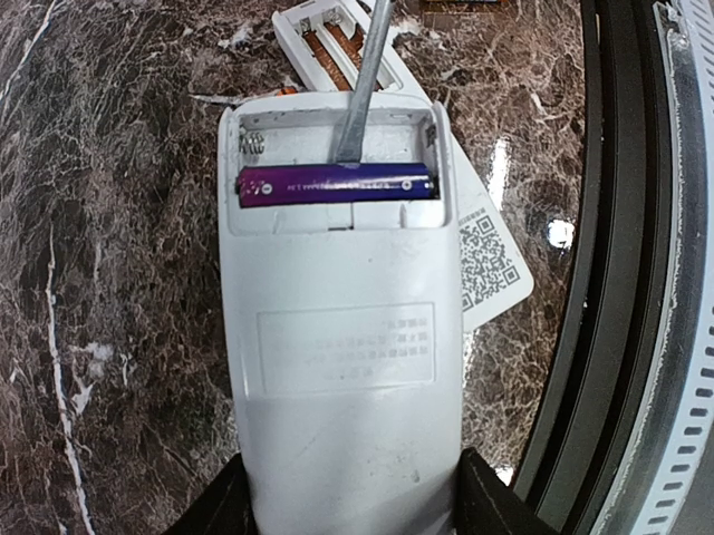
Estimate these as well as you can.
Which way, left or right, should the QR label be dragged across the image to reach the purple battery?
left
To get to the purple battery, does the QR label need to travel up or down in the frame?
up
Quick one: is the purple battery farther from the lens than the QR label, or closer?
closer
